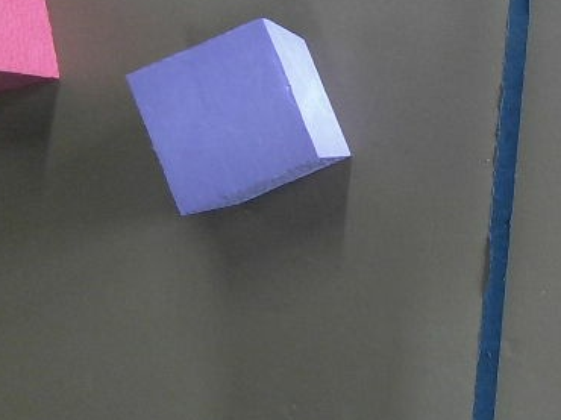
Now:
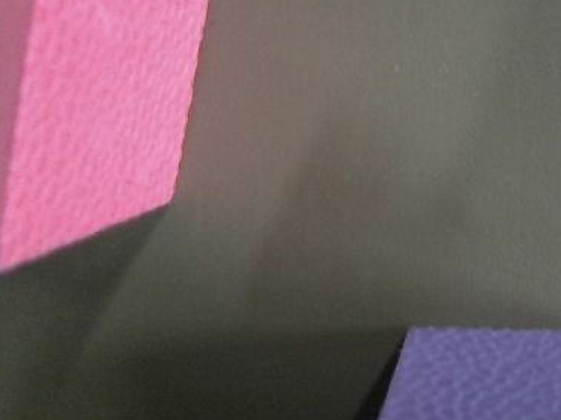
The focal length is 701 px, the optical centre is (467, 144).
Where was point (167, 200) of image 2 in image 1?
[56, 76]
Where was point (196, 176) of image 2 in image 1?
[66, 62]
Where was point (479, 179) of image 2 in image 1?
[193, 6]
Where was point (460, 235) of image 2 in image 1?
[196, 36]
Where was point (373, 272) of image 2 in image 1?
hidden
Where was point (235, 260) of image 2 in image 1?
[99, 93]
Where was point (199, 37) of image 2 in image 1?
out of view
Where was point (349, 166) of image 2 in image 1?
[133, 26]
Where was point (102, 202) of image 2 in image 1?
[13, 59]
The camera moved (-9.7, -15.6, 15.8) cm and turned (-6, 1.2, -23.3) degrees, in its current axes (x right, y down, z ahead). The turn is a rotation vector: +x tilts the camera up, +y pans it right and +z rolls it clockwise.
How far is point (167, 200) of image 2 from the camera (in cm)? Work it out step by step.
In image 1: (56, 76)
Lens distortion: small
With the camera's turn undone = (56, 76) rotated by (6, -1.2, 23.3) degrees = (103, -166)
Parallax in y = -166 - 200 = -366 px
Pixels from centre = -166 - 144 = -310 px
Depth = (focal length · move down - pixels from centre · move ahead) / parallax = (701 · (-15.6) - (-310) · 15.8) / (-366) = (-10935.6 - (-4898)) / (-366) = -6037.6 / (-366) = 16.5 cm
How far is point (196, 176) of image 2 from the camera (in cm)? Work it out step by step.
In image 1: (66, 62)
Lens distortion: small
With the camera's turn undone = (66, 62) rotated by (6, -1.2, 23.3) degrees = (117, -176)
Parallax in y = -176 - 176 = -352 px
Pixels from centre = -176 - 144 = -320 px
Depth = (focal length · move down - pixels from centre · move ahead) / parallax = (701 · (-15.6) - (-320) · 15.8) / (-352) = (-10935.6 - (-5056)) / (-352) = -5879.6 / (-352) = 16.7 cm
